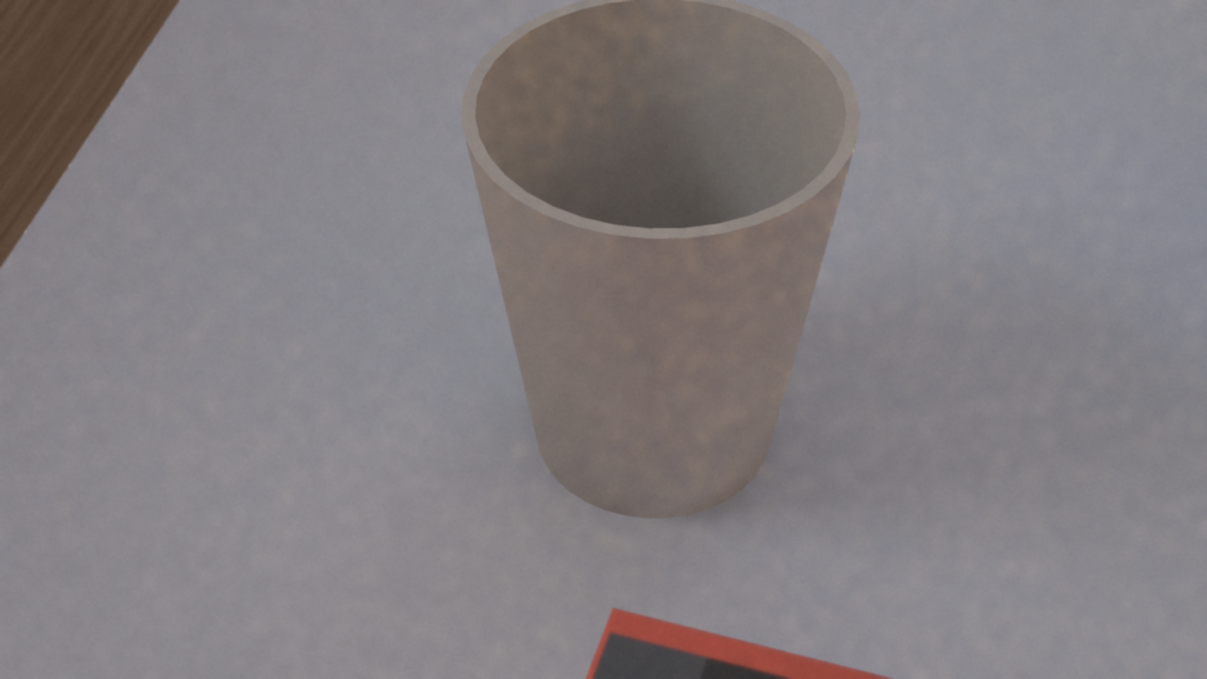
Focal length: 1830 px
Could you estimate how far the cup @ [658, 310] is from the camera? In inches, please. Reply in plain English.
It's 14.9 inches away.
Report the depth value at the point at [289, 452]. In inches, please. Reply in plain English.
Roughly 18.0 inches from the viewpoint.
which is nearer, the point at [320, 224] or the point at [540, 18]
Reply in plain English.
It looks like the point at [540, 18] is nearer.
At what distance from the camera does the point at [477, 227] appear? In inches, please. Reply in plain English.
I'd estimate 20.4 inches.
